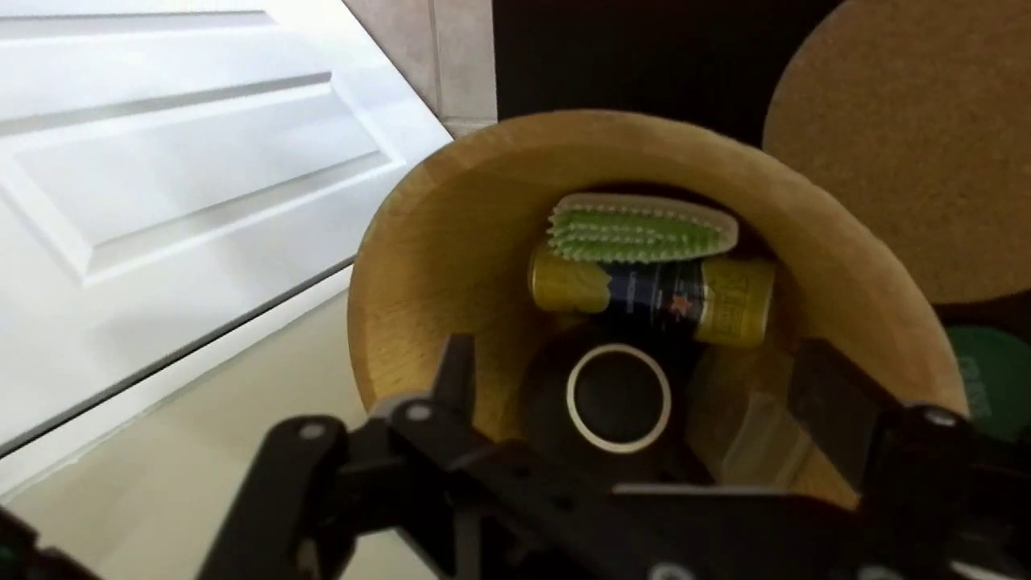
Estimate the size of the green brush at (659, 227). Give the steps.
Physical size ≈ 10.1 cm
Edges: (551, 226), (738, 229)
Apparent size = √((738 − 551)² + (229 − 226)²) = 187 px
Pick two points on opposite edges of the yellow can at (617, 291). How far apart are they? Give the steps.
Physical size ≈ 14.2 cm
Edges: (529, 284), (770, 304)
Apparent size = √((770 − 529)² + (304 − 284)²) = 242 px
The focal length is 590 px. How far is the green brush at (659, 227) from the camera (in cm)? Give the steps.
Distance from the camera = focal length × physical size ÷ apparent size = 590 × 10.1 ÷ 187 = 31.9 cm
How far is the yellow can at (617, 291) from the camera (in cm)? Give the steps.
Distance from the camera = focal length × physical size ÷ apparent size = 590 × 14.2 ÷ 242 = 34.6 cm
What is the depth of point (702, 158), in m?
0.224
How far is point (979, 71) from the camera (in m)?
0.288
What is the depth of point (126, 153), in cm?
75.9
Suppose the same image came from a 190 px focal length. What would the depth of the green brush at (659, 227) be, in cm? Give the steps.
Distance from the camera = focal length × physical size ÷ apparent size = 190 × 10.1 ÷ 187 = 10.3 cm
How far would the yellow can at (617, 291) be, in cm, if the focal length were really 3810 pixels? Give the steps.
Distance from the camera = focal length × physical size ÷ apparent size = 3810 × 14.2 ÷ 242 = 223.6 cm
